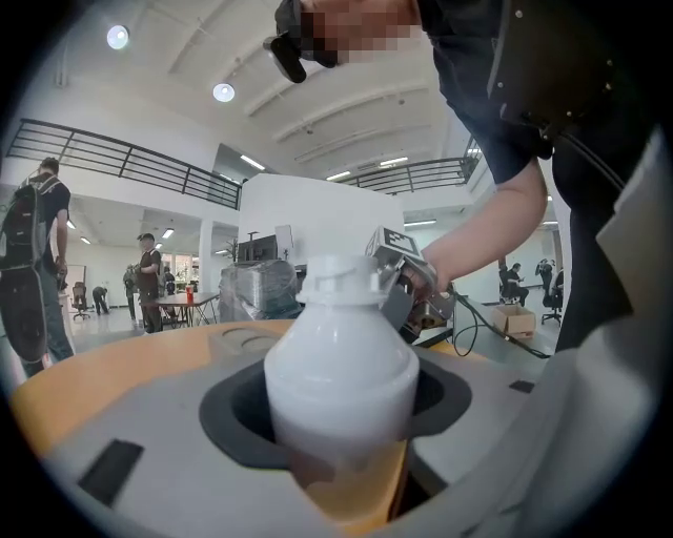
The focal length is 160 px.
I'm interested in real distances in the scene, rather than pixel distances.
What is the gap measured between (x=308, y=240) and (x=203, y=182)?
14.531 feet

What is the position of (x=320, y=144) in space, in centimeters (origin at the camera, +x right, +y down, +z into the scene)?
(-79.9, -622.4, 695.0)

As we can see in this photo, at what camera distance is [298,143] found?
679.7 cm

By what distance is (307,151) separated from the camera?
7.298 metres

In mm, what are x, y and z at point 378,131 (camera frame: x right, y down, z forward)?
(1950, -6188, 5906)

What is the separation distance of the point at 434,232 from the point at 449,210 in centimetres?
127.3

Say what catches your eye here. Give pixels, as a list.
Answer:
- bottle [342, 367]

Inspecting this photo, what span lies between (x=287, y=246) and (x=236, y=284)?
78.24 inches

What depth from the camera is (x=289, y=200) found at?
13.221ft

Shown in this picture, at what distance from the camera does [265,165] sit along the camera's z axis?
6.278 meters

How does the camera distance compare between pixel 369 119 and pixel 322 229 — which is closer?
pixel 322 229

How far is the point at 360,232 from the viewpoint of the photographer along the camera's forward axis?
10.598ft

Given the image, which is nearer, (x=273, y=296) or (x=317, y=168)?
(x=273, y=296)

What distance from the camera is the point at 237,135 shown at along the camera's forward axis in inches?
185.75

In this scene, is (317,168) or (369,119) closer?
(369,119)

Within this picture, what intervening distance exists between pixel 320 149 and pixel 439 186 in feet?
20.470

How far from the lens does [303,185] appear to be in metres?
3.852

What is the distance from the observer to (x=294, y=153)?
24.518 ft
